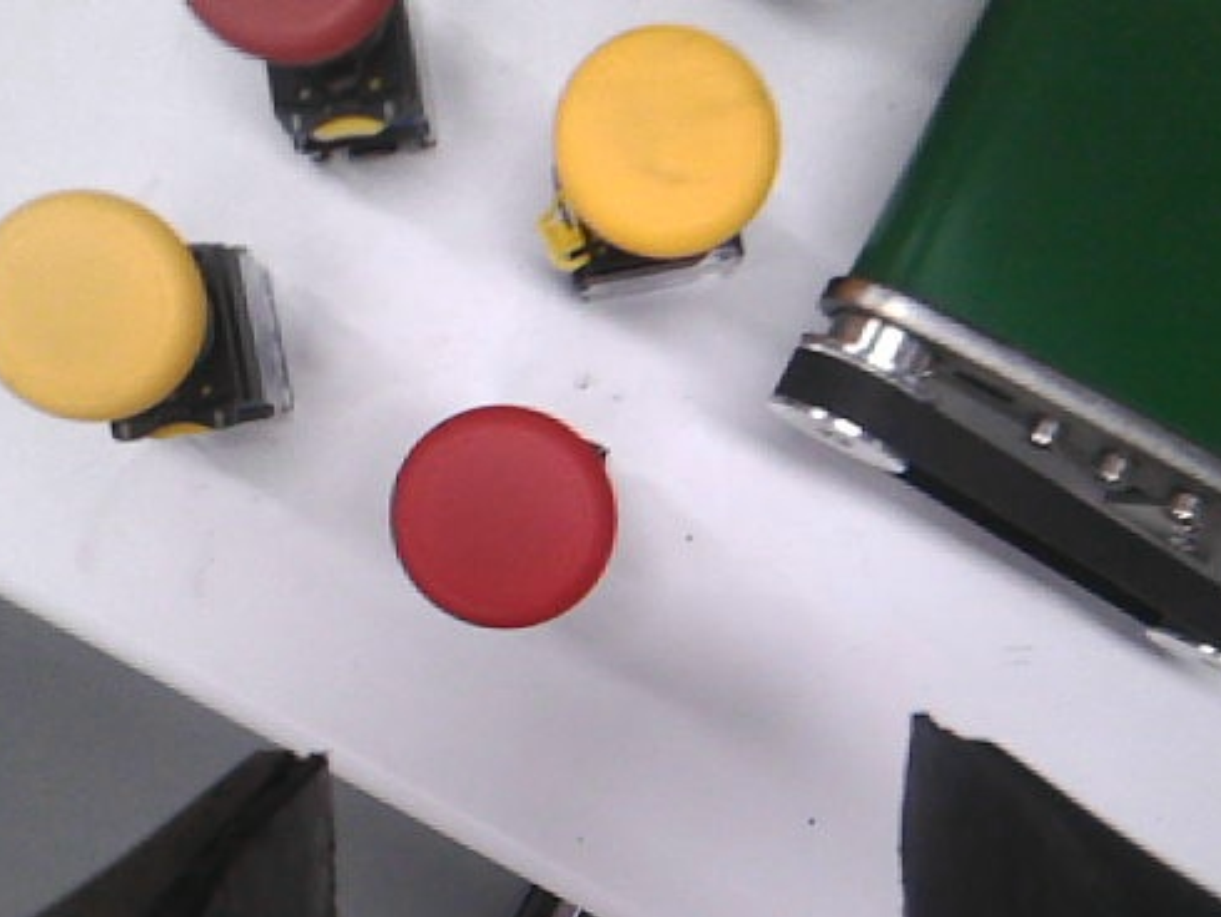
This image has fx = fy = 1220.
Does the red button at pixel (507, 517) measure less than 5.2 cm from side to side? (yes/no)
Yes

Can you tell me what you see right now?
I see red and yellow round push buttons on a white surface, next to a green conveyor-like belt with a metal and black frame, with dark gripper fingers at the bottom of the view.

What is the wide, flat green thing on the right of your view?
It looks like the belt of a small conveyor.

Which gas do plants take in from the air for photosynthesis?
Carbon dioxide

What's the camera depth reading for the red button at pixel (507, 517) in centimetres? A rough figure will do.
21 cm

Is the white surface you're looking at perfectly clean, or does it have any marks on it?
It has a few small dark specks and faint smudges on it.

